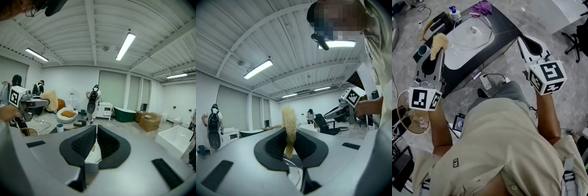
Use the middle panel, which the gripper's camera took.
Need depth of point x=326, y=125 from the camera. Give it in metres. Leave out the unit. 1.517
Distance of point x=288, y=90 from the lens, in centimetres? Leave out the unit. 401.9
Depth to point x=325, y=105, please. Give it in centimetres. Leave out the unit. 447.1
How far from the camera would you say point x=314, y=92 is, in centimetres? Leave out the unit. 458.4
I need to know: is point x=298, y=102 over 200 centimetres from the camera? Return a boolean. True
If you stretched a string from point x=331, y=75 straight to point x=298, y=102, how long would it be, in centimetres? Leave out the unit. 326.2
